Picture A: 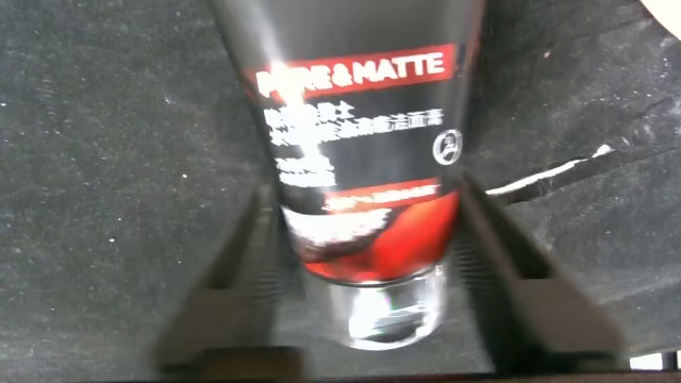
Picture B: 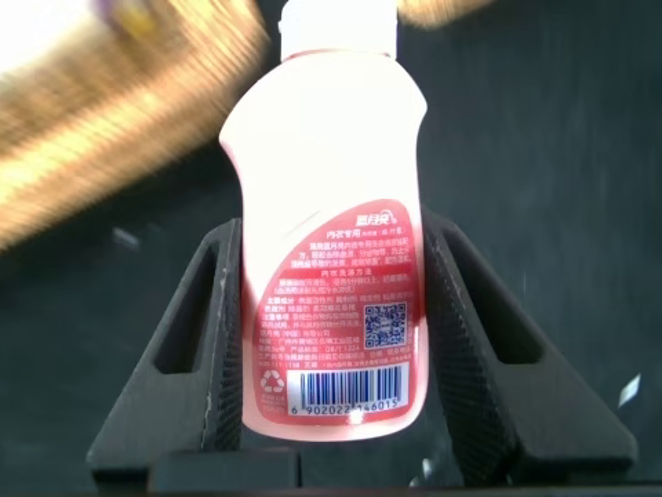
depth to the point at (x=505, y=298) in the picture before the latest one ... 2.8 inches
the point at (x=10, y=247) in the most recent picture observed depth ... 7.4 inches
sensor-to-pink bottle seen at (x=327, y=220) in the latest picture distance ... 3.9 inches
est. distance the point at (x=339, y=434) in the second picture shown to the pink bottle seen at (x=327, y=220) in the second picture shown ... 1.9 inches
